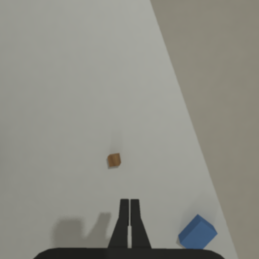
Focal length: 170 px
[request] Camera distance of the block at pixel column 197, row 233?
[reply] The block at pixel column 197, row 233 sits about 0.354 m away.
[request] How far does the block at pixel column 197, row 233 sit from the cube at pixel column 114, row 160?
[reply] They're about 0.227 m apart.
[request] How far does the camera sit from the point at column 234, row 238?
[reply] I'd say 1.009 m.
